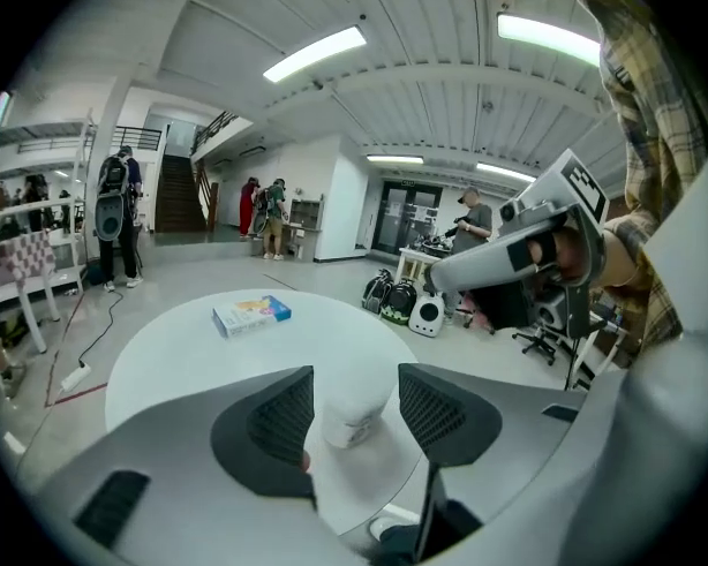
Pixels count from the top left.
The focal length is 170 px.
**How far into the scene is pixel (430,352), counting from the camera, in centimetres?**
~142.2 cm

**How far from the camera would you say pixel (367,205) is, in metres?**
~4.881 m

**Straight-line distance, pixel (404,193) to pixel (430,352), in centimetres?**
~492.6 cm

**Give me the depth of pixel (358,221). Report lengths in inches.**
~177.1 in

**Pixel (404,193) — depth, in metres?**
~4.896 m

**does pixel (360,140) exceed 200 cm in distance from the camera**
yes

